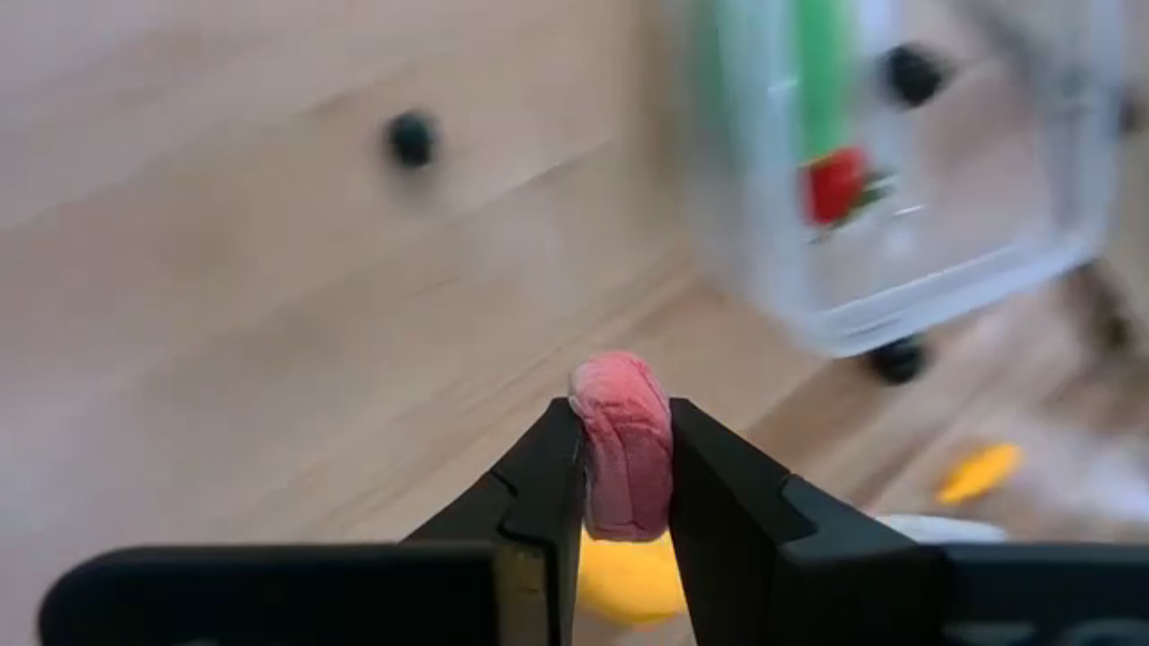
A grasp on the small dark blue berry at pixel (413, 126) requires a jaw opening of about 1.4 centimetres.
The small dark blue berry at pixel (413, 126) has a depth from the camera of 17.3 centimetres.
